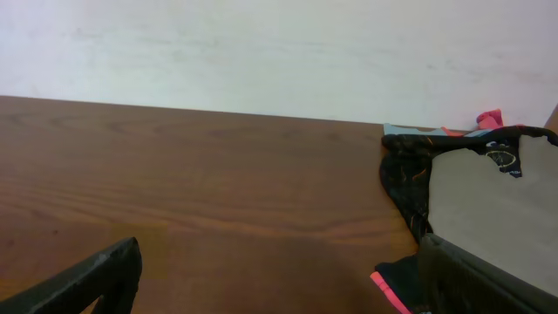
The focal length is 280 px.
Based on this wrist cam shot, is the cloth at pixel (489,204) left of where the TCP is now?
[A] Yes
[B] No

B

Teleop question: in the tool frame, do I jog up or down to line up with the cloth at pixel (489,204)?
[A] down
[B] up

A

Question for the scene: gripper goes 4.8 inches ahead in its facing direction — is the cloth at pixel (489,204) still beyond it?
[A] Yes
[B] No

A

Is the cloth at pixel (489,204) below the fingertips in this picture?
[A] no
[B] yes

A

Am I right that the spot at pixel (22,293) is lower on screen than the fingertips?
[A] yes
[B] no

A

